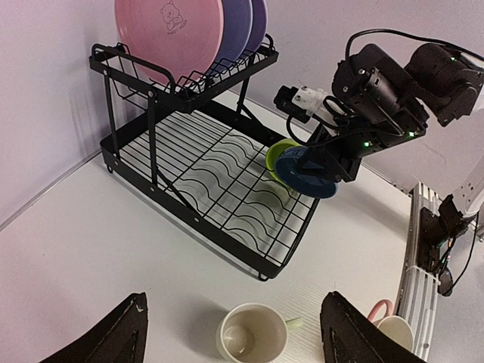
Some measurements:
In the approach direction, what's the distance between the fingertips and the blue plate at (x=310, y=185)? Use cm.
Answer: 31.8 centimetres.
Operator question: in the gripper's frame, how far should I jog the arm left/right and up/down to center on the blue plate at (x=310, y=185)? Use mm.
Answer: 128 millimetres right / 107 millimetres down.
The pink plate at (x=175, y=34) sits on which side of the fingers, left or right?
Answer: Left.
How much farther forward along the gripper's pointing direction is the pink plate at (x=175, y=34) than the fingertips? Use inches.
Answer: 11.6 inches.
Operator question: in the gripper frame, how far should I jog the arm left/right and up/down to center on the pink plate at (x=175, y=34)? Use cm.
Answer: 8.0 centimetres left / 13.2 centimetres up.
